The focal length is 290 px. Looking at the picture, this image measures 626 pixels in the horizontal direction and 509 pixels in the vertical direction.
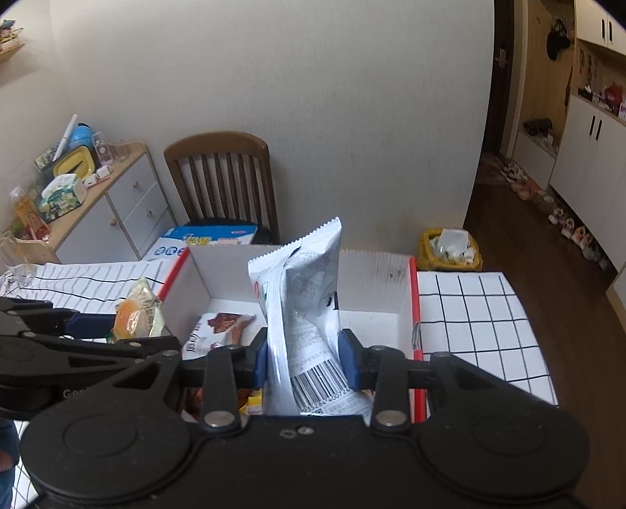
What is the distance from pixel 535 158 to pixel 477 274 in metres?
2.354

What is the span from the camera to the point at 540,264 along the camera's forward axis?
1.372m

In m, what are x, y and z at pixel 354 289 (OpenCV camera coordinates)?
(0.058, 0.027, 0.354)

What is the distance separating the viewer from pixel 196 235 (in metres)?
1.035

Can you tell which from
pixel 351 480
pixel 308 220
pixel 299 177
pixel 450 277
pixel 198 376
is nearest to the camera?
pixel 351 480

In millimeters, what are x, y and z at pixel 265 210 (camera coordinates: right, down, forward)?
(-152, -209, 1056)

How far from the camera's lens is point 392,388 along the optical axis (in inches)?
2.76

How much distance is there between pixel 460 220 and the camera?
1136 mm

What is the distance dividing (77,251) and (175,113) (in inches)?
23.16

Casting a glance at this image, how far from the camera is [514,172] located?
6.437ft

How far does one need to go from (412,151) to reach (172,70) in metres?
0.899

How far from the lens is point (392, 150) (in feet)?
3.105

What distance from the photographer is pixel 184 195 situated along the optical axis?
1.088m

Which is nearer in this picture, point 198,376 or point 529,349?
point 198,376

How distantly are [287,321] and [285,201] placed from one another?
3.430ft

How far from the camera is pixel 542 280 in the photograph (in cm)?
128.5

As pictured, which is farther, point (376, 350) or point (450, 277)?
point (450, 277)

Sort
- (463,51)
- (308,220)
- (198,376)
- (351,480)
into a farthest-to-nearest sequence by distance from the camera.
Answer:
(308,220) > (463,51) > (198,376) > (351,480)

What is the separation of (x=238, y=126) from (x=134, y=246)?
56.5 centimetres

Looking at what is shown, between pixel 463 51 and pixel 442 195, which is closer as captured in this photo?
pixel 463 51

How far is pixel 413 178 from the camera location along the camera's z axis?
3.348 ft

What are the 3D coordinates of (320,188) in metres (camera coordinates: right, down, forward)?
(0.051, -0.298, 1.086)

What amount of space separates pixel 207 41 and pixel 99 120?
566 mm
